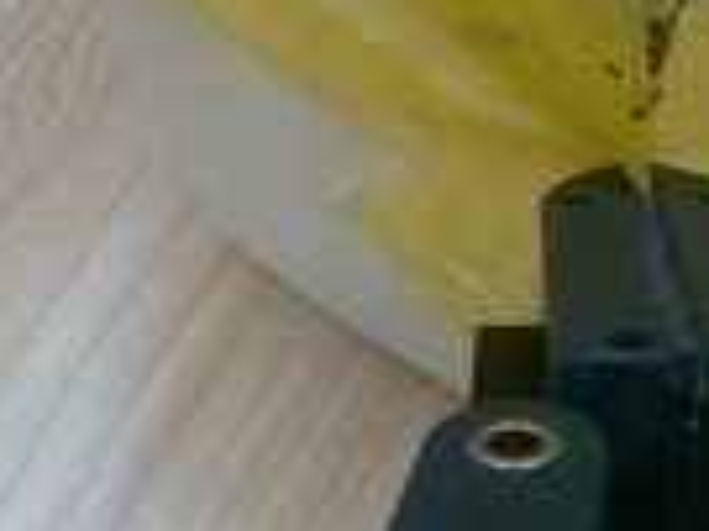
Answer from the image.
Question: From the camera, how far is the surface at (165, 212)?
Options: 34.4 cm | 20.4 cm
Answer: 20.4 cm

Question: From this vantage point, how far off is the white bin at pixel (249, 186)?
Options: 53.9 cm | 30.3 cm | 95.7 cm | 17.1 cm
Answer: 17.1 cm

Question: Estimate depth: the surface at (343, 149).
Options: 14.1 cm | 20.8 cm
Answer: 14.1 cm

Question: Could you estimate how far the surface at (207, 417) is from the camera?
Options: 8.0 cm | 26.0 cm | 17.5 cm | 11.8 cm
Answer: 17.5 cm

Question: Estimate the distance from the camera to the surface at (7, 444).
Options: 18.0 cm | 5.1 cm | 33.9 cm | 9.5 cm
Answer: 18.0 cm

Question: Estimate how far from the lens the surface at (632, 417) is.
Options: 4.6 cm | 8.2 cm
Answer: 8.2 cm

